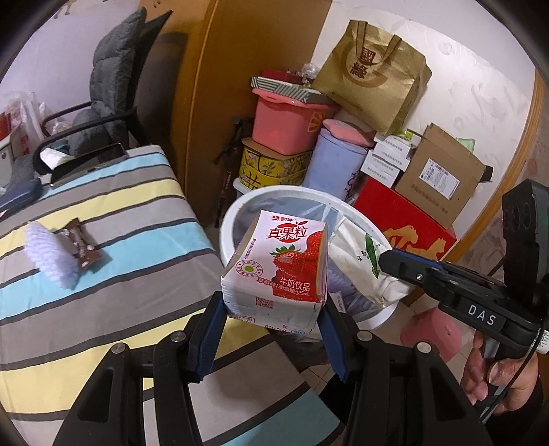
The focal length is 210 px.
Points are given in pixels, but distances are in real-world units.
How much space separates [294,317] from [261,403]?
0.083 metres

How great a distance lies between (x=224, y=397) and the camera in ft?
0.381

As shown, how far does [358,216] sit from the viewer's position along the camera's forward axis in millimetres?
323

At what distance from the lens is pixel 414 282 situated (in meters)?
0.127

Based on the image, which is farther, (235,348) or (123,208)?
(123,208)

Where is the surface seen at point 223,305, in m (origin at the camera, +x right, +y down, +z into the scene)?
(-0.026, 0.035, 0.108)

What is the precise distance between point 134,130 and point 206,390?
0.585 m

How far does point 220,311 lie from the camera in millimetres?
101

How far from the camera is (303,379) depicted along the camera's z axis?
0.461 feet

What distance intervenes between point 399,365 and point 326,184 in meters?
0.714

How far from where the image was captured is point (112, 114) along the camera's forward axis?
322mm

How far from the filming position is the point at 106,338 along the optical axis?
0.115 metres

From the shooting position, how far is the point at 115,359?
54 mm

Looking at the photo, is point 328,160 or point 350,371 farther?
point 328,160

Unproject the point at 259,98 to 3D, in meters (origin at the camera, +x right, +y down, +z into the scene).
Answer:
(-0.042, -0.479, 0.598)

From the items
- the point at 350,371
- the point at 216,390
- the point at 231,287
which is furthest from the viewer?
the point at 216,390

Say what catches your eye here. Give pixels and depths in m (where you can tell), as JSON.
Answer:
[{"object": "brown snack wrapper", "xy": [81, 247]}, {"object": "strawberry milk-drink carton", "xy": [276, 267], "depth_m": 0.110}, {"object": "striped bedspread", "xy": [114, 212], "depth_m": 0.205}]

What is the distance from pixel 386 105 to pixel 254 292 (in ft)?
2.042
